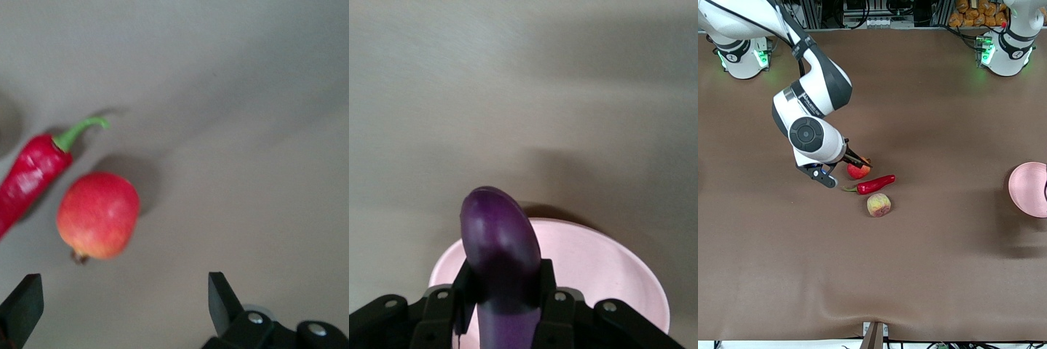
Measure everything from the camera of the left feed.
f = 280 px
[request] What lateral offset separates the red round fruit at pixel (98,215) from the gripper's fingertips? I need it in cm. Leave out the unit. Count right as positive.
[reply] -2.6
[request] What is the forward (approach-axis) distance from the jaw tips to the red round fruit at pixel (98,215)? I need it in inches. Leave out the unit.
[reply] 2.8
